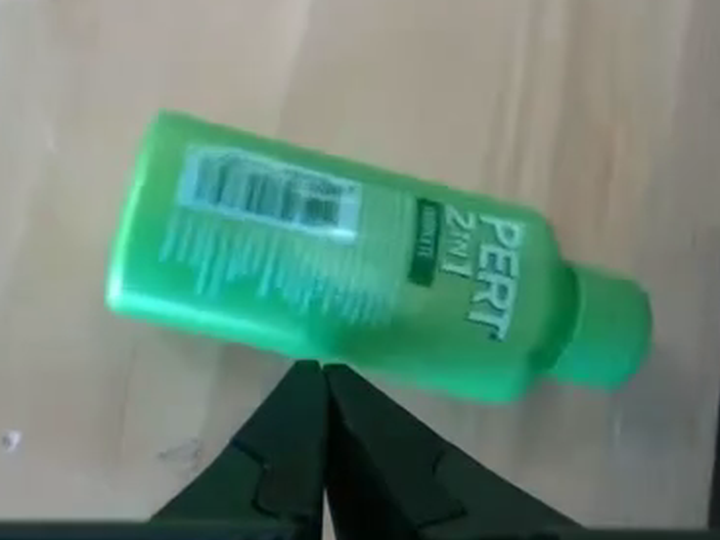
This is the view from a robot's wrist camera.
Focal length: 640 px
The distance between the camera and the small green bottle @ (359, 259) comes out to 11 centimetres.
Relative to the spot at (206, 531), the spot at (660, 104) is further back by 13 centimetres.
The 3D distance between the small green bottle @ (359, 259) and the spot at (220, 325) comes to 3 centimetres.
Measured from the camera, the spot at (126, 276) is 10 centimetres away.
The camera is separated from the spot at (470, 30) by 15 centimetres.
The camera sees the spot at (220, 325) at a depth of 11 centimetres.
